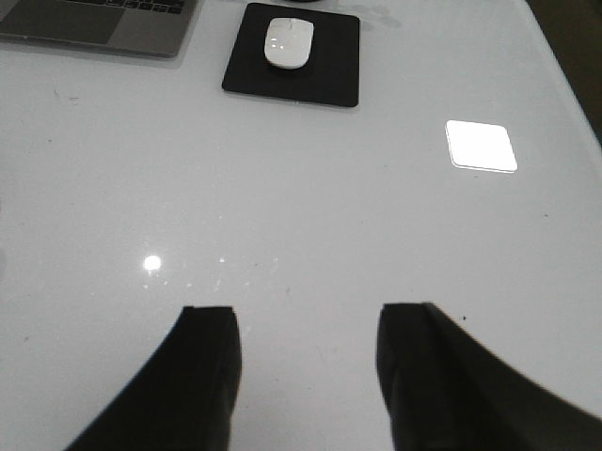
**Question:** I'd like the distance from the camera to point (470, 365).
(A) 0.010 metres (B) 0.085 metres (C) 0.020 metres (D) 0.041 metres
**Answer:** B

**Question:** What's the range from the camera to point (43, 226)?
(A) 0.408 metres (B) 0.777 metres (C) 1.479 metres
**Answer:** A

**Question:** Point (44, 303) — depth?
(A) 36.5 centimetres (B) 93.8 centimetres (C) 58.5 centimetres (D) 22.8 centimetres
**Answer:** A

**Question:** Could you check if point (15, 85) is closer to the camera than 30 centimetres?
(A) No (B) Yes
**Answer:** A

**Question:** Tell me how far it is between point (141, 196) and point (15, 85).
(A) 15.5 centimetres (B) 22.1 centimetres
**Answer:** B

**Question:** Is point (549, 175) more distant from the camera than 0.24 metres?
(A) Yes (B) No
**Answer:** A

